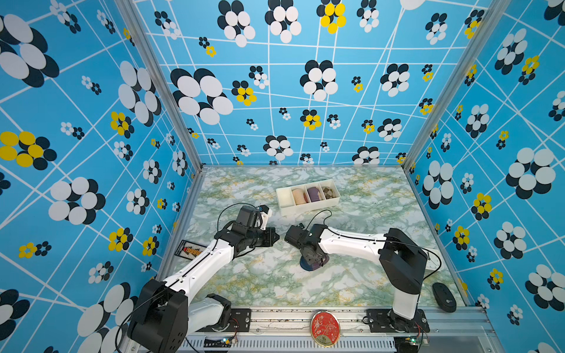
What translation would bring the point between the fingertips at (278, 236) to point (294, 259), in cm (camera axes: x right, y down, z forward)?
6.4, 10.5, 5.3
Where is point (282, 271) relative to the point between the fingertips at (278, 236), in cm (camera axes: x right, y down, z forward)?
1.5, 14.4, 2.3
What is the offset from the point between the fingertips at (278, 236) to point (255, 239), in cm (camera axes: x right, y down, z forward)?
-6.8, -2.1, -12.8
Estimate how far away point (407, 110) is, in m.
1.001
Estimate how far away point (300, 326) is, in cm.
74.5
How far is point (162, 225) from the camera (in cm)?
93.1
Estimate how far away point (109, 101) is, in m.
0.683
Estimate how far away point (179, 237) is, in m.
0.977
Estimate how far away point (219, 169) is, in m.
1.219
